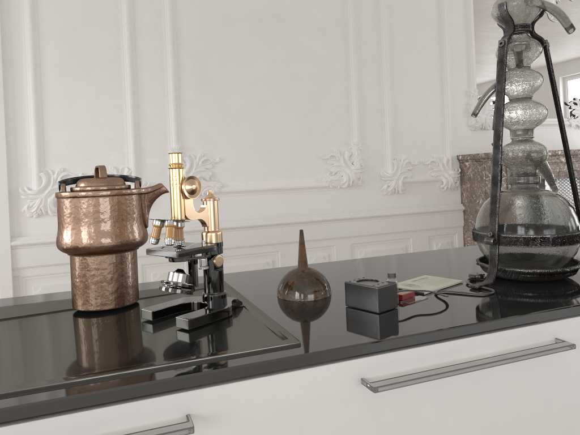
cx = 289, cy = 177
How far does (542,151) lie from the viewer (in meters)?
1.06

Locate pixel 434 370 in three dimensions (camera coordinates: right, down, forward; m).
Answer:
(0.21, 0.28, 0.72)

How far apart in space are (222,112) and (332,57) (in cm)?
100

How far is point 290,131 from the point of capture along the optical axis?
3.81m

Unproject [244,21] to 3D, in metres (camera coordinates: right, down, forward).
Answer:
(-0.33, -1.15, 3.70)

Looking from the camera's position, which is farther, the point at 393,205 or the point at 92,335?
the point at 393,205

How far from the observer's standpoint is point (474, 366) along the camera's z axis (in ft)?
2.40

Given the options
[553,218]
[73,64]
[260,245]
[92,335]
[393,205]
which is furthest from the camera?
[393,205]

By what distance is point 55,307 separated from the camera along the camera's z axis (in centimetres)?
101

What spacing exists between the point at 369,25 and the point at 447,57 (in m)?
0.76

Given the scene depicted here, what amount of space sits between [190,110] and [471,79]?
249 cm

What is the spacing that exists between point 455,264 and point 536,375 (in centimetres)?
45

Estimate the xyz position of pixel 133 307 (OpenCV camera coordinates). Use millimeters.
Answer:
(-307, 256, 985)

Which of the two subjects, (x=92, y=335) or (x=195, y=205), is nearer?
(x=92, y=335)

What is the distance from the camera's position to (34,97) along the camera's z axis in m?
3.17

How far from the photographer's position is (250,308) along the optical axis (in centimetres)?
92

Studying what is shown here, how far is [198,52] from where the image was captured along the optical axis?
141 inches

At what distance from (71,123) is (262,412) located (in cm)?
304

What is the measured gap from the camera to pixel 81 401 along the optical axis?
22.9 inches

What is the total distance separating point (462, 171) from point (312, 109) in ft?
4.83

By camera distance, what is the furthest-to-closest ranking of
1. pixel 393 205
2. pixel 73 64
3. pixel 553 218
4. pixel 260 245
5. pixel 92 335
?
pixel 393 205, pixel 260 245, pixel 73 64, pixel 553 218, pixel 92 335

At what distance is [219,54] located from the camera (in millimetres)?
3628
